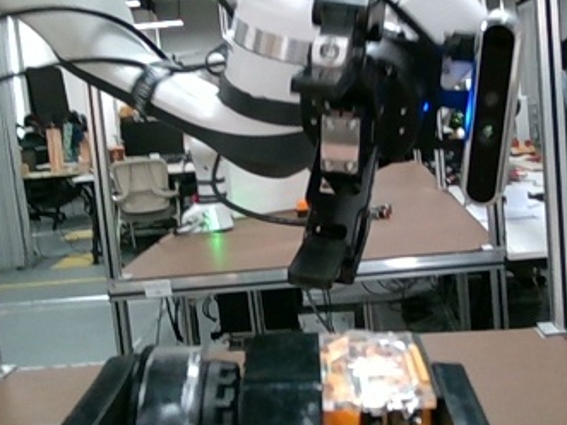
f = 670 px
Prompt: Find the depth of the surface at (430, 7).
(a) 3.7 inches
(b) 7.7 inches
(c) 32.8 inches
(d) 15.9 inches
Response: d

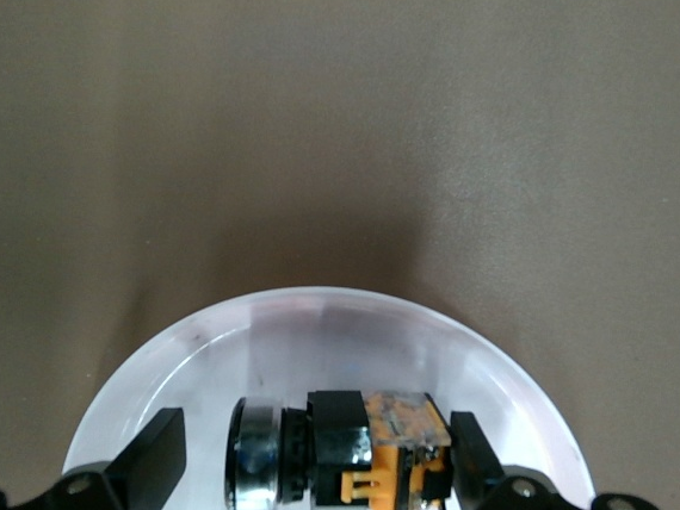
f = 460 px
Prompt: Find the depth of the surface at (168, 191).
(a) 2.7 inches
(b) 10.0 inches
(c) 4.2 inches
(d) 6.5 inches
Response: d

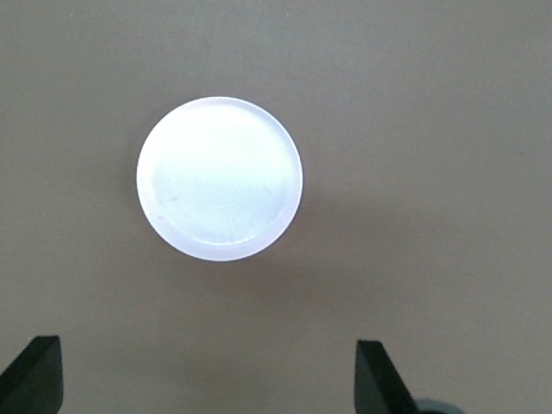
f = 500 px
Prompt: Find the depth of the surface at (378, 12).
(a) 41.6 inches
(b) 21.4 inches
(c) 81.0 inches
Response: b

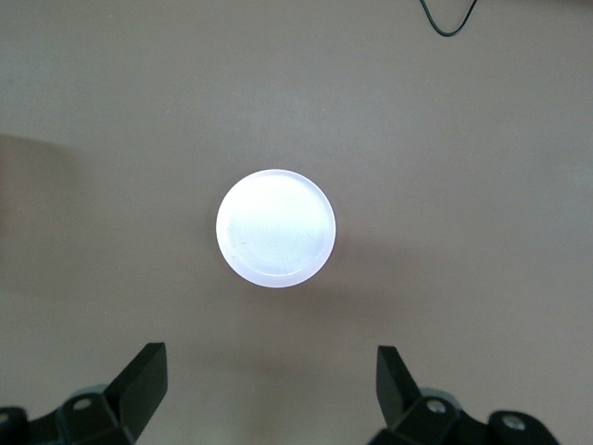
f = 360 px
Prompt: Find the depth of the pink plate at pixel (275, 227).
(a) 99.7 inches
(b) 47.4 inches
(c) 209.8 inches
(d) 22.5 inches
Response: d

